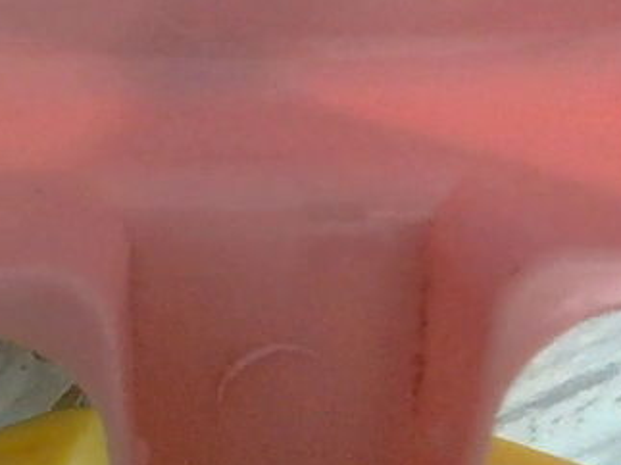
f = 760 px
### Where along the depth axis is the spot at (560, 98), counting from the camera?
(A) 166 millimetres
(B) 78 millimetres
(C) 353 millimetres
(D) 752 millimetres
B

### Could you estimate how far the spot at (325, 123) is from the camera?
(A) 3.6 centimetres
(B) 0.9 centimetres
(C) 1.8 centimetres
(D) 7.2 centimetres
D

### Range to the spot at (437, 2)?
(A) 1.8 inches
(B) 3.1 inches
B

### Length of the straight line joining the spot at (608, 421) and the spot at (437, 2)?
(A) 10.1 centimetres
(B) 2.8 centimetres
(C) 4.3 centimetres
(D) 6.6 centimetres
D

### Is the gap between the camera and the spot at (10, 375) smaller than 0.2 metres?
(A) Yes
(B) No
A

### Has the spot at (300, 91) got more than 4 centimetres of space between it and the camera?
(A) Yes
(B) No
A

